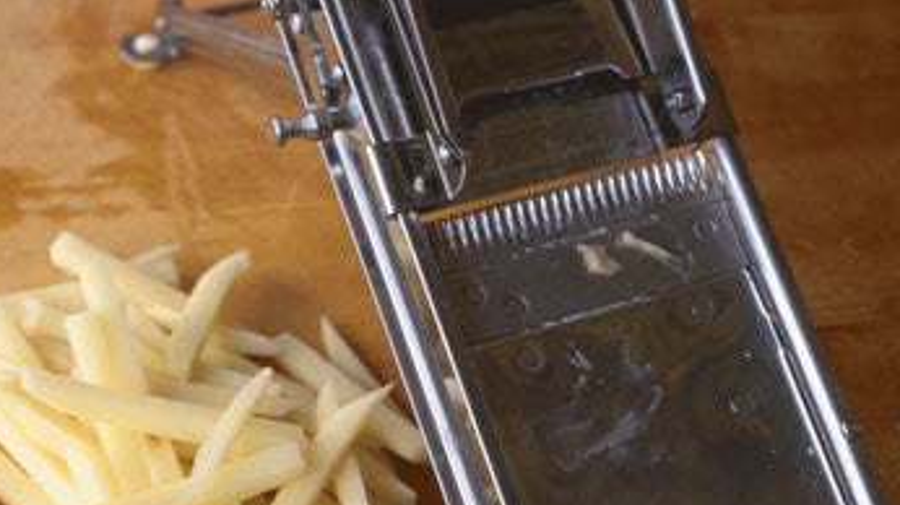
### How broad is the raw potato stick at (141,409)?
11 mm

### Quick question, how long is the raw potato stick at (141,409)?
80 mm

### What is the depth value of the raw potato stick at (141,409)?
868 mm

